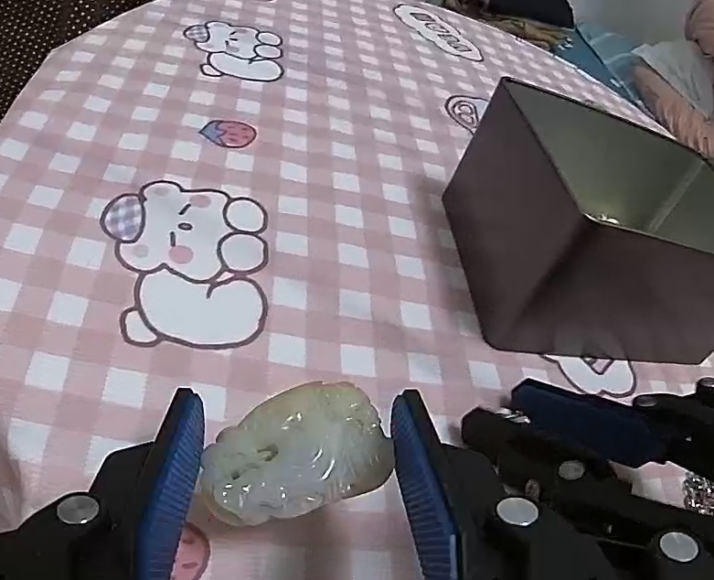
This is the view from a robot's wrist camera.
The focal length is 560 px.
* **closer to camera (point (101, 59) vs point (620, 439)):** Point (620, 439).
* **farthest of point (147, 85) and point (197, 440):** Point (147, 85).
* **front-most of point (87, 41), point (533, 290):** Point (533, 290).
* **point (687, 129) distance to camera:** 130 centimetres.
